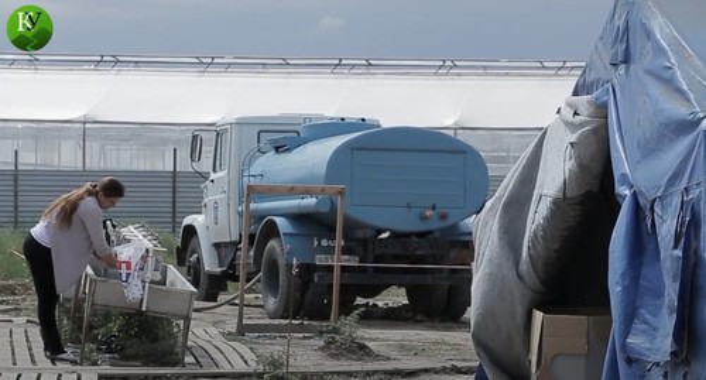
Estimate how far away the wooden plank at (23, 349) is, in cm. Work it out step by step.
Opposite edges: (16, 327), (24, 366)
Actual span ≈ 36.2 cm
Span in the image = sqrt((24 - 16)^2 + (366 - 327)^2) = 40 px
Focal length ≈ 1530 px
Depth = focal length * actual span / span in the image = 1530 * 36.2 / 40 = 1384.7 cm
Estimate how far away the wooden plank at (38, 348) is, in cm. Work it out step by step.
Opposite edges: (28, 327), (44, 366)
Actual span ≈ 39.7 cm
Span in the image = sqrt((44 - 28)^2 + (366 - 327)^2) = 42 px
Depth = focal length * actual span / span in the image = 1530 * 39.7 / 42 = 1446.2 cm
